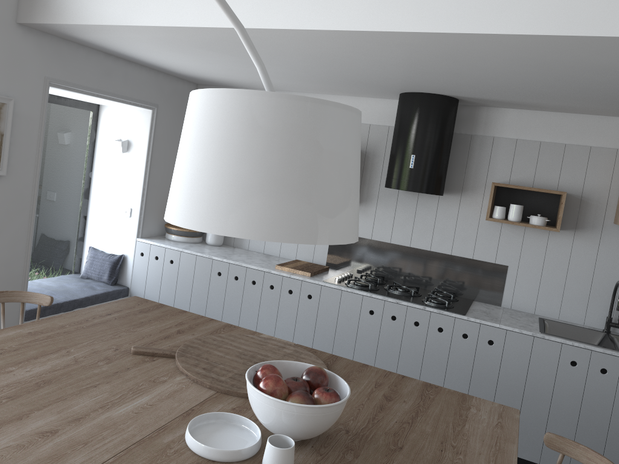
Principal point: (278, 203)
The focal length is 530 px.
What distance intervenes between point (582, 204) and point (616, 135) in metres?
0.50

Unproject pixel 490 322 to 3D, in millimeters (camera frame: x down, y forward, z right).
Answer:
(741, 3307, 1314)

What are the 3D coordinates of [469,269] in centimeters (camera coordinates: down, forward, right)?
(48, 389, 139)

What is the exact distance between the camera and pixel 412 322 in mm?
3512

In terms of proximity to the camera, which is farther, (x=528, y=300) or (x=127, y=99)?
(x=127, y=99)

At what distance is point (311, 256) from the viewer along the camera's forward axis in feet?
14.5

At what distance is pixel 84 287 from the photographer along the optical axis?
4274 mm

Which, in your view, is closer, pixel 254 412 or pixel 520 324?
pixel 254 412

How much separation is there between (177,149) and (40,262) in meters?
1.48

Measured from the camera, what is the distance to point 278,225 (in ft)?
3.38

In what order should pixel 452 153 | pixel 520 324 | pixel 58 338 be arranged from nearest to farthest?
pixel 58 338
pixel 520 324
pixel 452 153

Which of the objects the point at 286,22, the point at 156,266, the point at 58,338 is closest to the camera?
the point at 58,338

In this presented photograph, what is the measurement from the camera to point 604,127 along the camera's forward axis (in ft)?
11.6

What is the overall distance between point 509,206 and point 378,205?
971mm

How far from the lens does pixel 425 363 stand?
3478 millimetres

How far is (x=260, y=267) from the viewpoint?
3992 millimetres

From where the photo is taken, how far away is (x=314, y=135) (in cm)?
105

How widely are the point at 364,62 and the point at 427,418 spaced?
6.10 feet

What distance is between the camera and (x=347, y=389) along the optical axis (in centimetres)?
159

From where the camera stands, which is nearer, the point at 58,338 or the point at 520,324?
the point at 58,338

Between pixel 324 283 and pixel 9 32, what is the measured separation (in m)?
2.56

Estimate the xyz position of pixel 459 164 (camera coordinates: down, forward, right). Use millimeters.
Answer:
(-289, 3919, 1327)

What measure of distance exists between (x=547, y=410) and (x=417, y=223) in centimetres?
149
